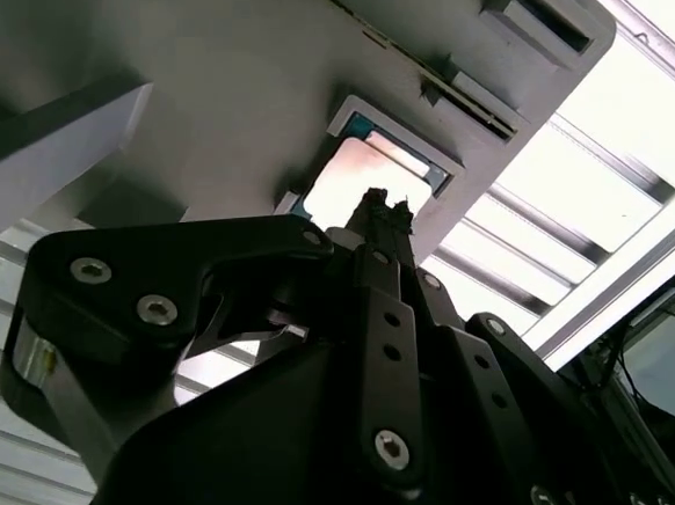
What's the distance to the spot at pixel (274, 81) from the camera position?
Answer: about 18.3 centimeters
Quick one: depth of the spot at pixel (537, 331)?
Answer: about 25.4 centimeters
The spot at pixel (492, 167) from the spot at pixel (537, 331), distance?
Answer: about 10.9 centimeters
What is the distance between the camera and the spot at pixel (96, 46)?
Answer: about 17.8 centimeters
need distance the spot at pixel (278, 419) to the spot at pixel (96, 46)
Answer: about 17.4 centimeters
